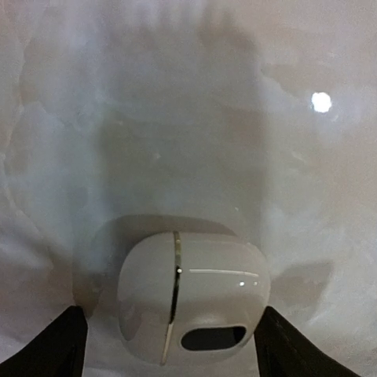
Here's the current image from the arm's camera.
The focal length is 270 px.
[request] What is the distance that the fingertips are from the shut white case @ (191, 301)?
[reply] 1.5 in
